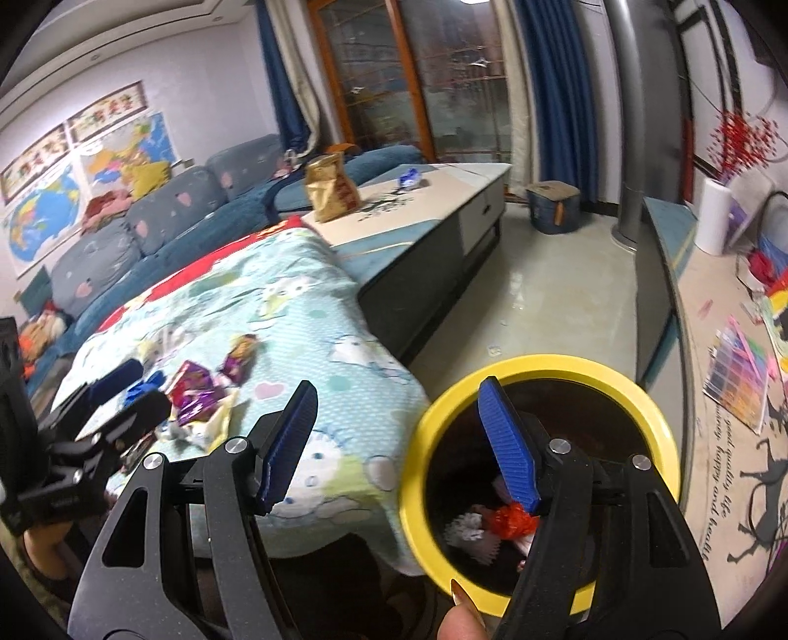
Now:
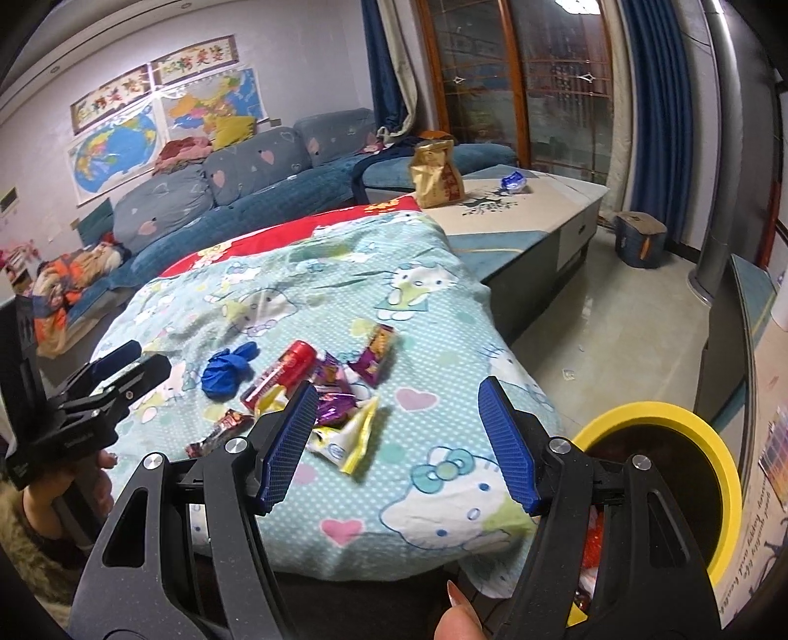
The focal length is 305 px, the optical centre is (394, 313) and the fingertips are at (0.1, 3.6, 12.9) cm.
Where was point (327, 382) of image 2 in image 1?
[196, 386]
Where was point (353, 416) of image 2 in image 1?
[216, 410]
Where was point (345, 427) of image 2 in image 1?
[210, 419]
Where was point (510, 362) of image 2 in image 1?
[356, 345]
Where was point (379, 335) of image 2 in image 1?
[242, 342]
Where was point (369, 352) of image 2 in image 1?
[230, 358]
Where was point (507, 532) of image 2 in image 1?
[353, 499]
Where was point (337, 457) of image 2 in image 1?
[203, 442]
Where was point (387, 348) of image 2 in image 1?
[248, 352]
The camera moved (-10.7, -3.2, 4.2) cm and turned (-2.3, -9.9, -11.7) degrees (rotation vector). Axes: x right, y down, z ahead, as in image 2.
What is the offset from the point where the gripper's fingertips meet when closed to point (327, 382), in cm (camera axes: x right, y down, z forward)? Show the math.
In image 1: (196, 386)
Lens distortion: too large to triangulate
Depth by eye ≈ 25.2 cm
Right of the camera ≈ -5.7 cm
Down from the camera ≈ 5.9 cm
From the fingertips = (right, down, depth) - fingertips = (-5.7, 5.9, 25.2) - (0.1, 3.6, 12.9) = (-5.8, 2.3, 12.3) cm
Would the fingertips close on that exact spot? no
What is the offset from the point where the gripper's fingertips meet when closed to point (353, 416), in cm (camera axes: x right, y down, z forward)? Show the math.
In image 1: (216, 410)
Lens distortion: too large to triangulate
Depth by eye ≈ 23.4 cm
Right of the camera ≈ -3.3 cm
Down from the camera ≈ 8.3 cm
From the fingertips = (right, down, depth) - fingertips = (-3.3, 8.3, 23.4) - (0.1, 3.6, 12.9) = (-3.4, 4.7, 10.5) cm
Would the fingertips close on that exact spot? no
